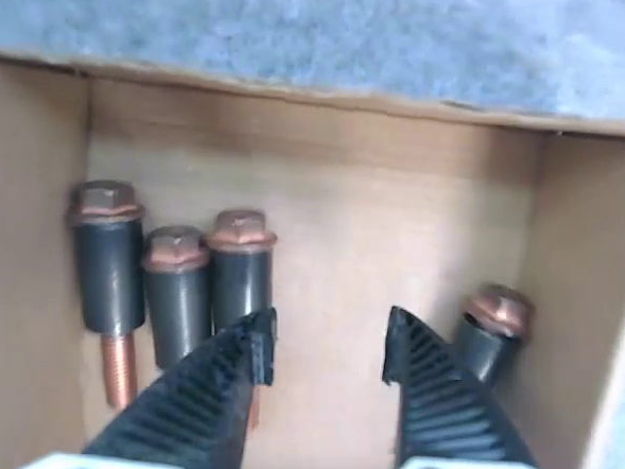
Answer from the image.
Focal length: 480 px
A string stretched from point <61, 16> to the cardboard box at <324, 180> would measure 0.088 m.
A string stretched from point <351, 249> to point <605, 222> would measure 0.069 m.
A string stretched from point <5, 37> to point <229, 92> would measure 0.065 m.
